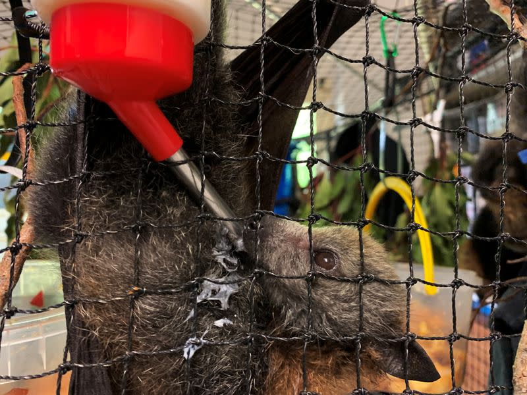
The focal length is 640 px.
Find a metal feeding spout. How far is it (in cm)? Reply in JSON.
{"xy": [208, 193], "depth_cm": 28.5}
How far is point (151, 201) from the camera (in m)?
0.326
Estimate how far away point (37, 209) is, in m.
0.325
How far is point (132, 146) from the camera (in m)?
0.315
